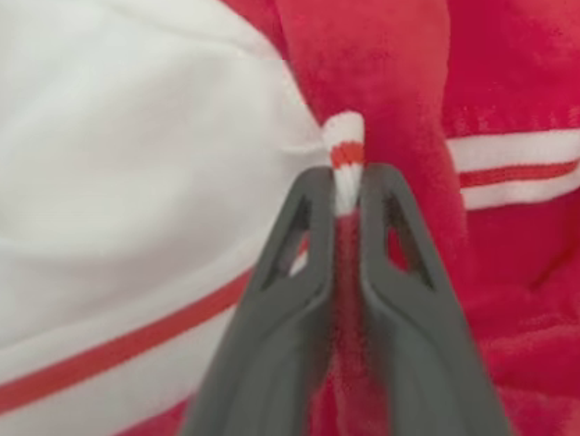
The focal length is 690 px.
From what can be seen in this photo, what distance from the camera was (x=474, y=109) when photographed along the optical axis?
0.135 meters

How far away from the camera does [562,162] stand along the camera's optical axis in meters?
0.132

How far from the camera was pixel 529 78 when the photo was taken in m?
0.133

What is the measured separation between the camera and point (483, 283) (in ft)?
0.442

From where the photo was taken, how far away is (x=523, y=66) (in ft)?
0.437

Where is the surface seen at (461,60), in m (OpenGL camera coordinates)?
(0.035, 0.032, -0.135)

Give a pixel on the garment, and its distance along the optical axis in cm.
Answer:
[525,34], 13.2 cm

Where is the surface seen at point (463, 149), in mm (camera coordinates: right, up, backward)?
(35, 14, -135)

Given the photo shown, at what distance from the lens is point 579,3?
132 mm

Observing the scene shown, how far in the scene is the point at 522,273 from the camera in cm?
13.6

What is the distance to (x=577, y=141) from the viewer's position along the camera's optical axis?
13.2 cm
